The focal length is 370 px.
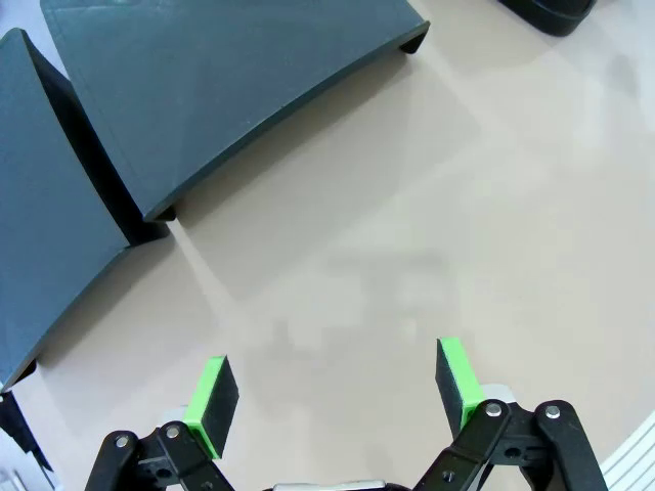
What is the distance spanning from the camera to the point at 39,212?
0.676ft

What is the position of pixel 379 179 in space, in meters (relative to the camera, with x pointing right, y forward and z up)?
(0.032, 0.251, 0.049)

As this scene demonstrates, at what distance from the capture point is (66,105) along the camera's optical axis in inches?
8.83

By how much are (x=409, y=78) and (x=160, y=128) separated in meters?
0.18

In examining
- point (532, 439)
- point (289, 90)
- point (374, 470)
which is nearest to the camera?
point (532, 439)

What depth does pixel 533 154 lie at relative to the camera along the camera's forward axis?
236mm

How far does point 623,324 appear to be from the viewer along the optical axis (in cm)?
21.3

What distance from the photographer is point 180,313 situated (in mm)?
264

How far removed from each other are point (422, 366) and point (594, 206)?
0.17m

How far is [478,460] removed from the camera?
0.08 m

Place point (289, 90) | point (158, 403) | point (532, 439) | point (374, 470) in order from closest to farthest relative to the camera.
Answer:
point (532, 439) → point (289, 90) → point (374, 470) → point (158, 403)

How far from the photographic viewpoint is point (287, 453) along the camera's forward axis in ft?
0.79

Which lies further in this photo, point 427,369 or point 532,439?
point 427,369

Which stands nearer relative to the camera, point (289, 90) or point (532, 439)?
point (532, 439)

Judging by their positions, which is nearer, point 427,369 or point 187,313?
point 427,369

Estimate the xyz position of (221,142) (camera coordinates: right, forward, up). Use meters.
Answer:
(-0.064, 0.205, 0.063)

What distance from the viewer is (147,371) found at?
10.40 inches

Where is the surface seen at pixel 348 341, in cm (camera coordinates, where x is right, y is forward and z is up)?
(1.1, 24.4, -6.0)

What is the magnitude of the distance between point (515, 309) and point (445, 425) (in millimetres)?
92

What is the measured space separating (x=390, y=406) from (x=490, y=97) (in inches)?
9.21

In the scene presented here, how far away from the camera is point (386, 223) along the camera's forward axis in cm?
24.8

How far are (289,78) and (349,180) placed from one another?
0.275ft

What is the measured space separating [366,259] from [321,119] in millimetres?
108
